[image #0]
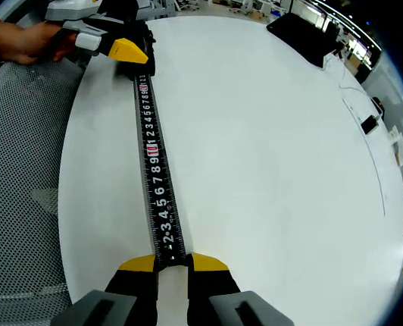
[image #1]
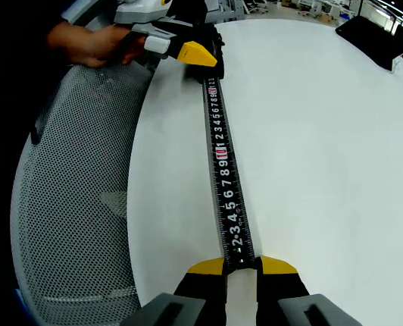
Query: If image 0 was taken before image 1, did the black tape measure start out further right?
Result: no
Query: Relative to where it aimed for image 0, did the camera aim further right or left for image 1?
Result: left
